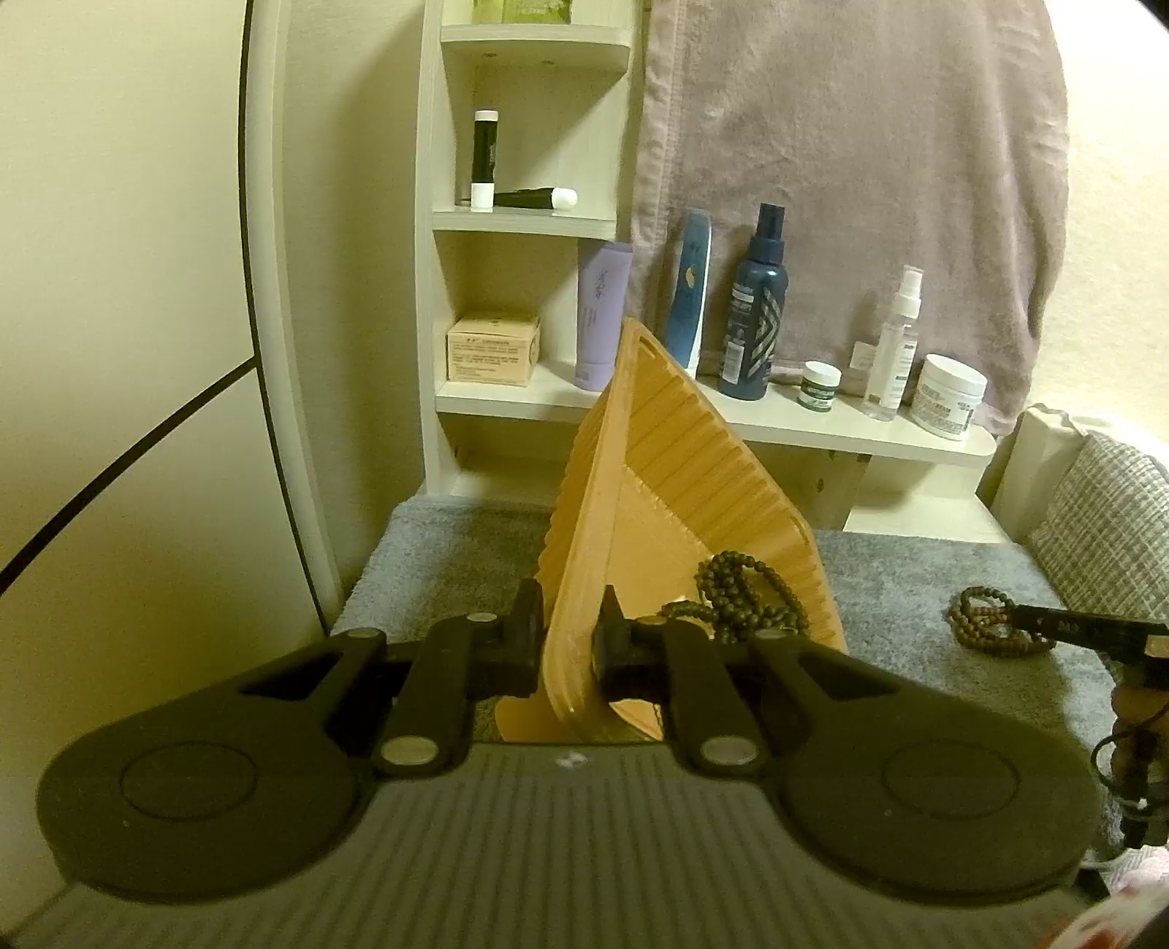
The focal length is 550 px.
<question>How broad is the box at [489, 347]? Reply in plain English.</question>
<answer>The width across the box at [489, 347] works out to 68 millimeters.</answer>
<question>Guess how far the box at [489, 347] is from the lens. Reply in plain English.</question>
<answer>The box at [489, 347] has a depth from the camera of 391 millimeters.</answer>
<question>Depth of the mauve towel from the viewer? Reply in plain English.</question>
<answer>The depth at the mauve towel is 319 millimeters.</answer>
